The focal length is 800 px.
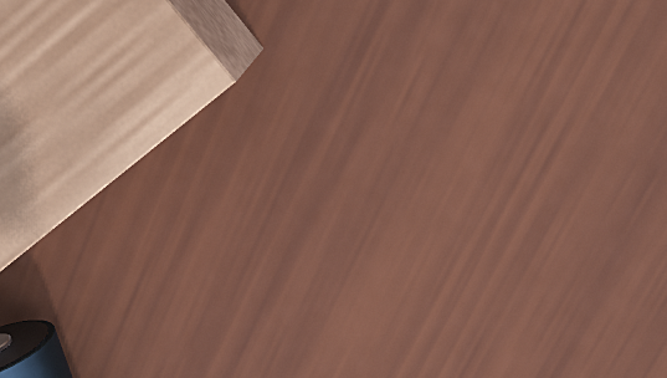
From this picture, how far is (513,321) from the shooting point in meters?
0.17

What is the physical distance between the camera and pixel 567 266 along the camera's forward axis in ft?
0.56

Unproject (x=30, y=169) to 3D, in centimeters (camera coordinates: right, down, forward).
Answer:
(-4.6, -0.3, 12.2)

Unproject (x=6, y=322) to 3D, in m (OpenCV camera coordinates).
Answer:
(-0.071, 0.029, 0.176)

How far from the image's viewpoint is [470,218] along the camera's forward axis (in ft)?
0.55

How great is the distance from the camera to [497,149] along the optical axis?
164 mm

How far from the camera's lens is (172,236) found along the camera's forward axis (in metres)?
0.17

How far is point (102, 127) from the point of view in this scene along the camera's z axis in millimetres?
120

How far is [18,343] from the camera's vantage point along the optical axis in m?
0.16

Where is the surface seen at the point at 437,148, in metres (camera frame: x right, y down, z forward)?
(0.021, -0.008, 0.164)

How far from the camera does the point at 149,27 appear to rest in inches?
4.56

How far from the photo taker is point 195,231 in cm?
17.0
